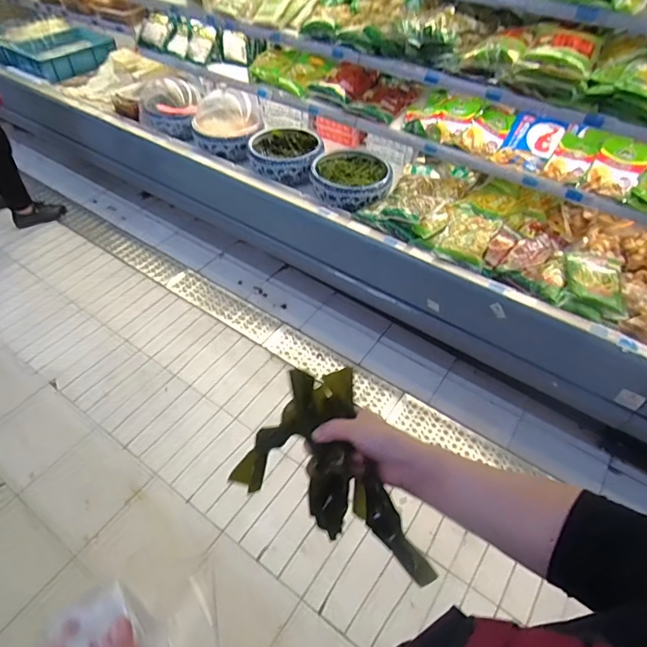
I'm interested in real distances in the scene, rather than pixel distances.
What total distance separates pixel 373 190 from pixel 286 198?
32.2 centimetres

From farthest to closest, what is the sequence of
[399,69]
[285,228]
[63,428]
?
[285,228] → [63,428] → [399,69]

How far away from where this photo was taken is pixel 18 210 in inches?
73.05

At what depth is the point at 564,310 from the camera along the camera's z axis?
3.828 feet

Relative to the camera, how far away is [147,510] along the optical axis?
4.362 feet

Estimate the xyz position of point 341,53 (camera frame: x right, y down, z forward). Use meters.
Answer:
(0.052, -0.798, 1.305)

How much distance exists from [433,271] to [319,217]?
0.435m

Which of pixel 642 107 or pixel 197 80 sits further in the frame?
pixel 197 80

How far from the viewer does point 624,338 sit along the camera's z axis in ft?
3.610

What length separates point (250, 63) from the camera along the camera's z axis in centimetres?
160.0

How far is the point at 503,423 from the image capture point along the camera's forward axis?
144.6cm

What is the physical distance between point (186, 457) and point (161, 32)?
152.5 centimetres

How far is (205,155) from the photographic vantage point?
166.7 centimetres

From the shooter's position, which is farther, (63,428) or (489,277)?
(63,428)

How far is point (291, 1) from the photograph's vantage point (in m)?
1.347

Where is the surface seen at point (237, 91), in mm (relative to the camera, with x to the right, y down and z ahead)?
(-310, -838, 1604)

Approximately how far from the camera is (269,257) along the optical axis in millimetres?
1844

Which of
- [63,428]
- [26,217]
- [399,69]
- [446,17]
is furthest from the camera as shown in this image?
[26,217]

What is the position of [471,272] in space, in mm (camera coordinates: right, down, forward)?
(436, -151, 1306)

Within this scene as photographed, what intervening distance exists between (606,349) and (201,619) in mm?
1209

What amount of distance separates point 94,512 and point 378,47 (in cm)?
156.9

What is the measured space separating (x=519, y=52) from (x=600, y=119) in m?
0.261

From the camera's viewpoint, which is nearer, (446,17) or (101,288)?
(446,17)
